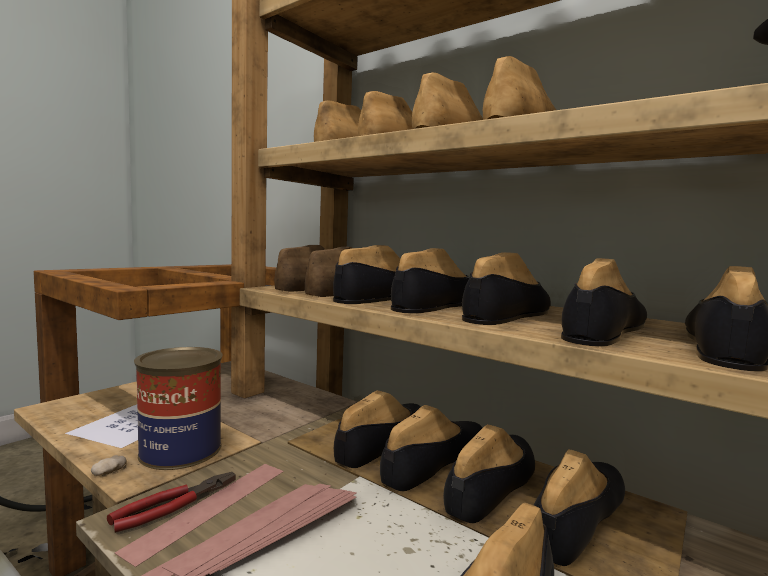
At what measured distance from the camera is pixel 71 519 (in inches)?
38.63

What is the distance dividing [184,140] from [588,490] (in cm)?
156.2

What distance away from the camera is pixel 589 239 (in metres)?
0.771

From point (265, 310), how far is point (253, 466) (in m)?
0.274

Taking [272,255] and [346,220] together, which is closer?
[346,220]

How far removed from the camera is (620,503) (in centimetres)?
56.5

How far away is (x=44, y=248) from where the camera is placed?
158.7 centimetres

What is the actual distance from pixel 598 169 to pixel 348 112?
44.9cm

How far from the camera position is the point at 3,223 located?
1490 millimetres

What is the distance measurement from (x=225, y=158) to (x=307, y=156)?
74.5cm

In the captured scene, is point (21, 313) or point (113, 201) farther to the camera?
point (113, 201)

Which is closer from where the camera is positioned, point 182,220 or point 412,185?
point 412,185

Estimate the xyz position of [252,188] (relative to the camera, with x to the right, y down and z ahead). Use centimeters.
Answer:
(-25.1, -19.0, 84.8)

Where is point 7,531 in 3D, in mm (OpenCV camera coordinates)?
(-944, 611, 1115)

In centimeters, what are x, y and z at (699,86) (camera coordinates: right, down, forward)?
(47.1, -30.1, 66.4)

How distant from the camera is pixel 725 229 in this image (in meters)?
0.657

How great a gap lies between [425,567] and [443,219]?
0.658m

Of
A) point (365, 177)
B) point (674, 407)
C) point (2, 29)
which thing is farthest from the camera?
point (2, 29)

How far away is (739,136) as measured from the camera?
516mm

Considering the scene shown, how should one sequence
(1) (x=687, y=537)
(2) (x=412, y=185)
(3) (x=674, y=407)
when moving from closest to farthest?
(1) (x=687, y=537) → (3) (x=674, y=407) → (2) (x=412, y=185)

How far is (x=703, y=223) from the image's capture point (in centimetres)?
67.2

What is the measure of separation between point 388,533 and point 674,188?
649mm

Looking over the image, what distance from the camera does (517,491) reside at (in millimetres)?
596
